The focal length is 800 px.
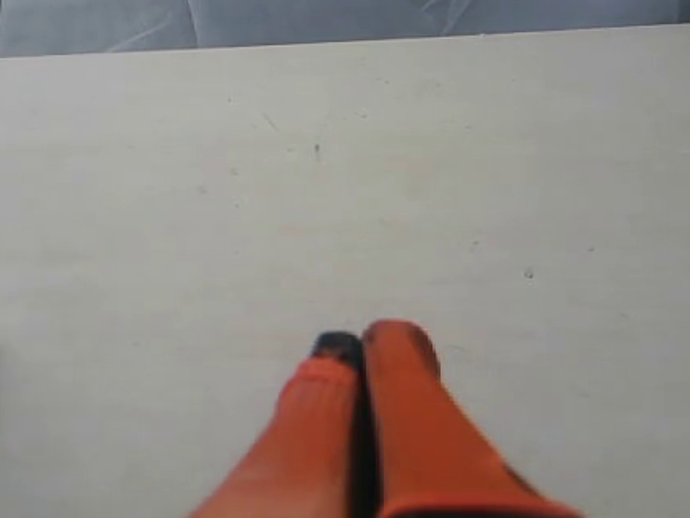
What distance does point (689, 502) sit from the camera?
0.991 feet

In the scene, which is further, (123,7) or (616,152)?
(123,7)

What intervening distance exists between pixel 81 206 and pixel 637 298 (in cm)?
32.2

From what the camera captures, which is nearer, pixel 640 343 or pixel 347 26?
pixel 640 343

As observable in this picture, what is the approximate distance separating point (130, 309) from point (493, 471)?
35.4 cm

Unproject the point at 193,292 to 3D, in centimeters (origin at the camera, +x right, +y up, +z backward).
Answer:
(-7.8, -1.7, -41.9)

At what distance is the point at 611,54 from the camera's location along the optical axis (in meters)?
0.58

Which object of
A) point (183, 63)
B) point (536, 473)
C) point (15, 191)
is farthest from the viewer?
point (183, 63)

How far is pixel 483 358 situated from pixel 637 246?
11.3 cm

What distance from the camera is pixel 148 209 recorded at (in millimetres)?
481

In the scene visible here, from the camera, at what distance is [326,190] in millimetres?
478

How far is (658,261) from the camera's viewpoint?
402mm

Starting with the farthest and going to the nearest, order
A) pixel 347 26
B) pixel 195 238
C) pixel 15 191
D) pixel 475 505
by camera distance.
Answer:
1. pixel 347 26
2. pixel 15 191
3. pixel 195 238
4. pixel 475 505

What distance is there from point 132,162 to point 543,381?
0.31 meters

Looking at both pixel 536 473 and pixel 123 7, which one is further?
pixel 123 7

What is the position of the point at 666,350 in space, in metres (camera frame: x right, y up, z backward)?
(0.142, -0.040, -0.358)

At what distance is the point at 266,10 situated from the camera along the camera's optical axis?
0.75 metres

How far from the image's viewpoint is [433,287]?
1.322 ft

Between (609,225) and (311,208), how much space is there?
0.546 feet

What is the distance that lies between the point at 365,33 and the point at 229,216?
35.3 cm

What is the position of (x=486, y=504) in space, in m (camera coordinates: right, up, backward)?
(0.013, -0.022, -0.075)

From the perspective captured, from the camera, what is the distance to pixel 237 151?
1.720 feet

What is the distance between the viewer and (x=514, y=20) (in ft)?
2.38
